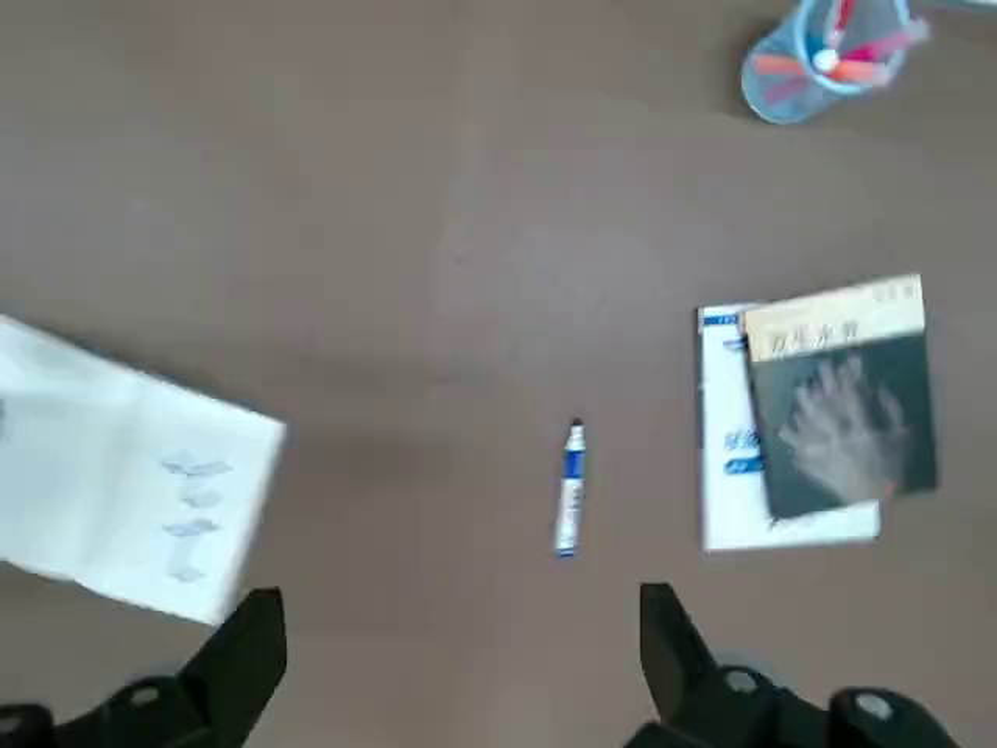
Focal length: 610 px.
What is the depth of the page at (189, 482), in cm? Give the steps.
Actual size ≈ 21.6 cm
Edge pixels: (149, 607), (215, 401)
Size in the image = √((215 − 149)² + (607 − 401)²) = 216 px
Distance from the camera = focal length × actual size / size in the image = 610 × 21.6 / 216 = 61.0 cm
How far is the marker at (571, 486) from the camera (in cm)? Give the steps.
Actual size ≈ 13.9 cm
Edge pixels: (563, 557), (580, 419)
Size in the image = √((580 − 563)² + (557 − 419)²) = 139 px
Distance from the camera = focal length × actual size / size in the image = 610 × 13.9 / 139 = 61.0 cm
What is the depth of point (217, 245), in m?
0.56
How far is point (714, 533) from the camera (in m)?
0.59
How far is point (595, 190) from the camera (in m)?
0.56
